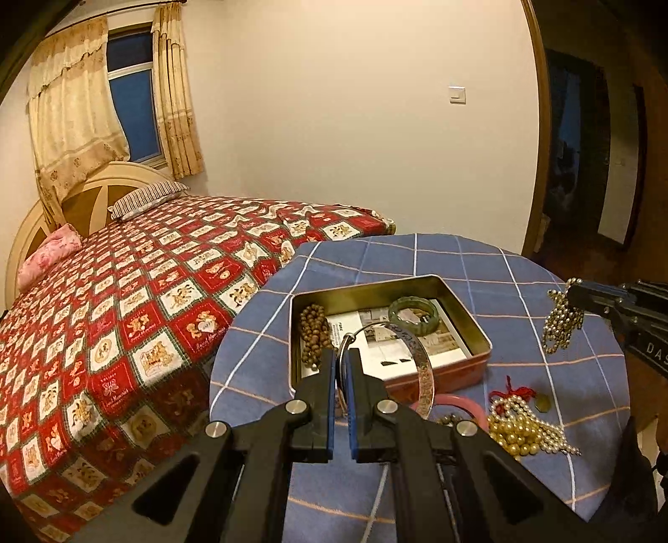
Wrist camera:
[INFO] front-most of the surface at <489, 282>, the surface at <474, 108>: surface at <489, 282>
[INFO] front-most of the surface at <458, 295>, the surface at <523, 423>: surface at <523, 423>
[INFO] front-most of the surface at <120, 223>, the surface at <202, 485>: surface at <202, 485>
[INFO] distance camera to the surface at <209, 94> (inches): 71
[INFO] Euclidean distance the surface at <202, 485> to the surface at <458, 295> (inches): 16
